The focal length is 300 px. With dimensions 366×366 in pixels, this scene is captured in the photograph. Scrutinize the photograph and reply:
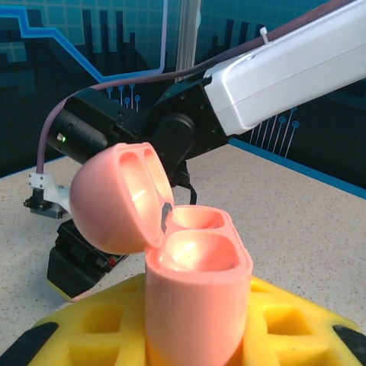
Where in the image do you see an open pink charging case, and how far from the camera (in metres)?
[197,305], 0.052 metres

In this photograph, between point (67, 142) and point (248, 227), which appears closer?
point (67, 142)

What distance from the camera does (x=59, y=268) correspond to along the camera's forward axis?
1.029ft

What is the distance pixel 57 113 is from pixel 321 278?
0.421m

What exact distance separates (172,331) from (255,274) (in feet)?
1.346

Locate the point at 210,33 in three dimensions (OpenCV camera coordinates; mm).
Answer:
(77, -409, 808)

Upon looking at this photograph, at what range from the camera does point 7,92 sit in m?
0.560

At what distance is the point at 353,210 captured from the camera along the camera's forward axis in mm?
601

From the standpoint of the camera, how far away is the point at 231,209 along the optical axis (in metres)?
0.568

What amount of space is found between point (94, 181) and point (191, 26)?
869 mm

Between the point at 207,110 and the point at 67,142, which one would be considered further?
the point at 67,142

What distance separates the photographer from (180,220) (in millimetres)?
86

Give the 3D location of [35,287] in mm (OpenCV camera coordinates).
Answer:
(-192, 135, 388)

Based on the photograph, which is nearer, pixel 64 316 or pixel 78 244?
pixel 64 316

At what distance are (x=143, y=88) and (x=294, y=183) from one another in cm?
47.0

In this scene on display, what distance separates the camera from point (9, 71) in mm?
548

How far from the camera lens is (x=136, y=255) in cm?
44.8

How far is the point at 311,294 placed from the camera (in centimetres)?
41.3
